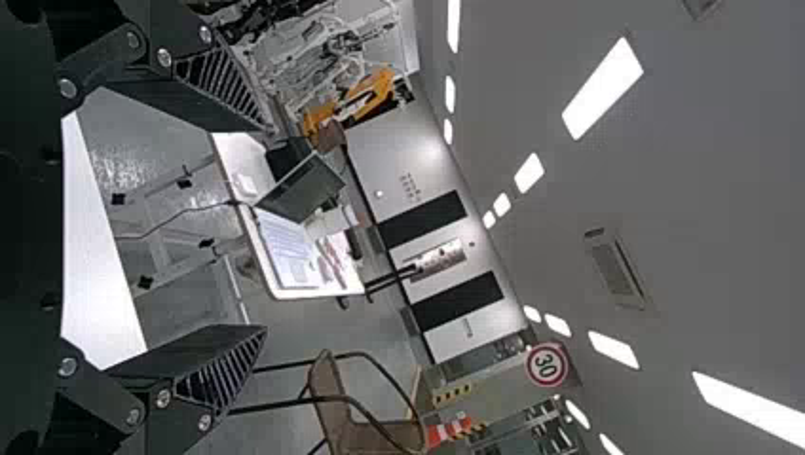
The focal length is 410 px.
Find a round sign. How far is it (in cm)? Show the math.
Location: (545, 364)
Opposite edges: (524, 364), (570, 364)
Size in pixels = 570 - 524 = 46 px
Actual size ≈ 50.3 cm
Distance from the camera = focal length * actual size / size in pixels = 410 * 50.3 / 46 = 448.3 cm
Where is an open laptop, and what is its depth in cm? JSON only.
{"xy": [304, 186], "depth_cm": 126.2}
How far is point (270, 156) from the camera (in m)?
1.486
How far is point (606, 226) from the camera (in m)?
3.895
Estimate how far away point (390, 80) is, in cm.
617.0
